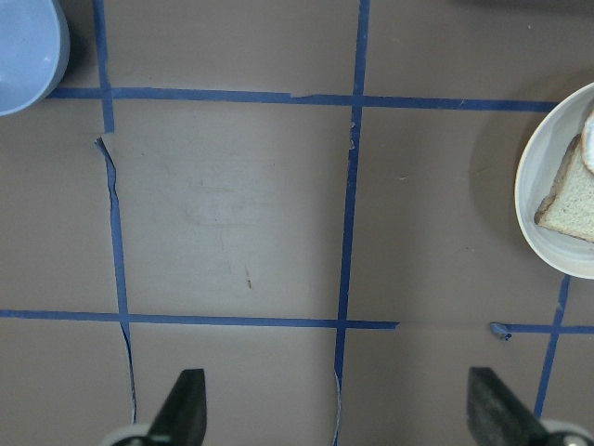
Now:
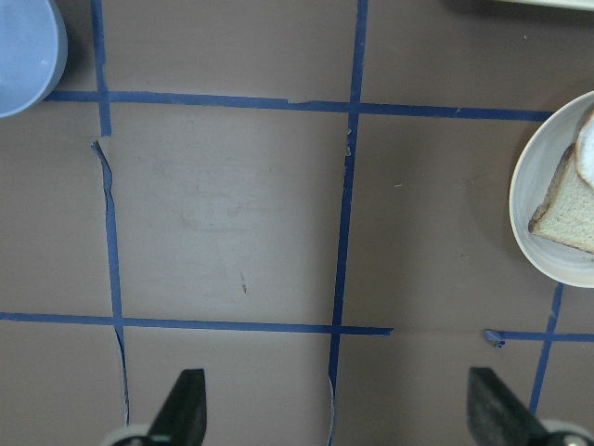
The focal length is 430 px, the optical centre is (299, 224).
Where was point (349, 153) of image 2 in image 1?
[352, 147]
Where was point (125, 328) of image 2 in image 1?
[131, 324]
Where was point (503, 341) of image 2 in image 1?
[510, 334]
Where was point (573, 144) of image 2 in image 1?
[578, 135]
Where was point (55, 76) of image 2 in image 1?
[57, 73]
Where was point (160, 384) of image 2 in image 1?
[166, 380]
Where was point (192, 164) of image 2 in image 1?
[196, 160]
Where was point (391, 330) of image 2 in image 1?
[397, 324]
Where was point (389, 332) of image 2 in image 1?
[395, 326]
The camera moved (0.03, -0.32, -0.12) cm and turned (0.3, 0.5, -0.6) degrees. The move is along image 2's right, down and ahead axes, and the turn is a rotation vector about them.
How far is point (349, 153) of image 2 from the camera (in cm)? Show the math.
Match in image 1: (352, 147)
Lens distortion: small
Corrected for the turn = (352, 147) rotated by (-0.3, -0.5, 0.6) degrees = (349, 150)
Shift in y = 150 - 153 = -3 px, too small to triangulate
Depth ~ 42.8 cm
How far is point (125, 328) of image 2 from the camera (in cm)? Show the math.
Match in image 1: (131, 324)
Lens distortion: small
Corrected for the turn = (131, 324) rotated by (-0.3, -0.5, 0.6) degrees = (125, 325)
Shift in y = 325 - 328 = -3 px, too small to triangulate
Depth ~ 47.6 cm
